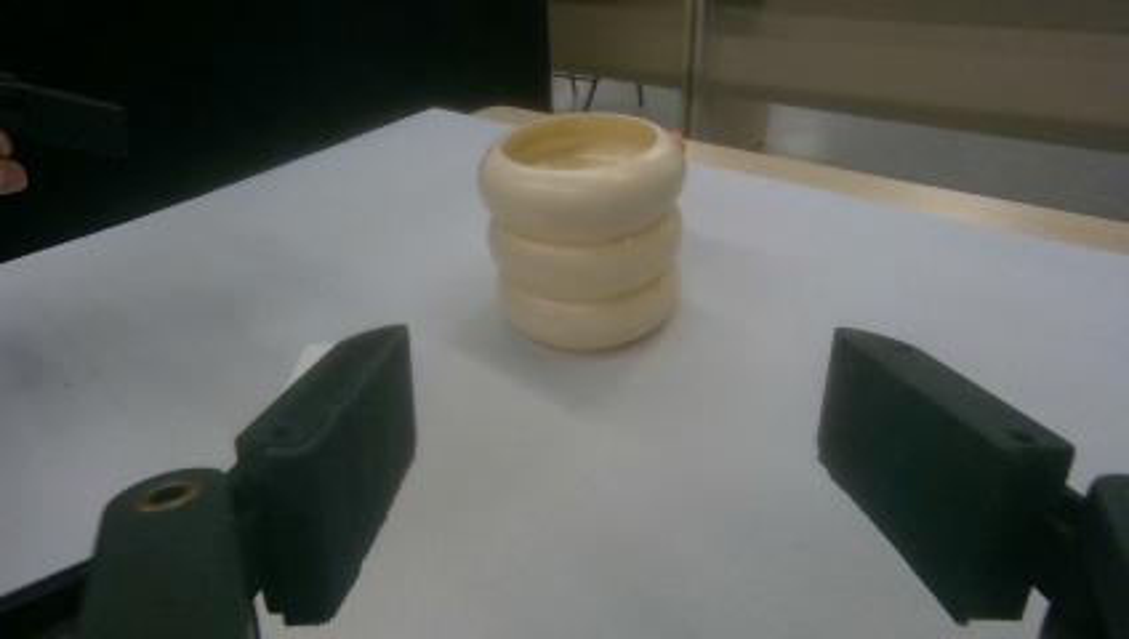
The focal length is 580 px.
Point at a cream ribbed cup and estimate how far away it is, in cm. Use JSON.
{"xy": [581, 174], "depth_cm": 25.4}
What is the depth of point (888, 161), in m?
2.086
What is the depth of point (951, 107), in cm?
143.7
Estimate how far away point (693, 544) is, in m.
0.215
